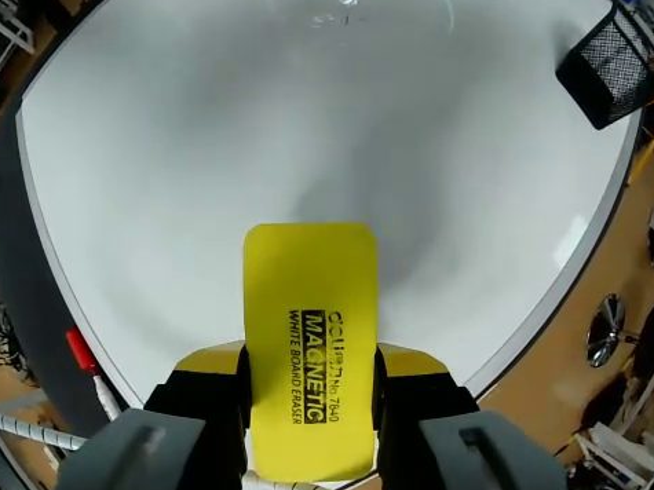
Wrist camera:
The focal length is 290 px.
Between the spot at pixel (449,344) and the eraser at (307,340), which is nearer the lens?
(1) the spot at pixel (449,344) (2) the eraser at (307,340)
Answer: 2
What distance is the board at (318,77) from the camera at?
(1) 10.1cm (2) 17.8cm
Answer: 2
Can you tell how far the spot at pixel (408,150) is from the camera?
(1) 9.6cm (2) 17.5cm
Answer: 2
So how far away from us is the spot at pixel (346,58) in this picture?
(1) 17.8cm (2) 36.2cm (3) 12.5cm (4) 25.4cm
Answer: 1
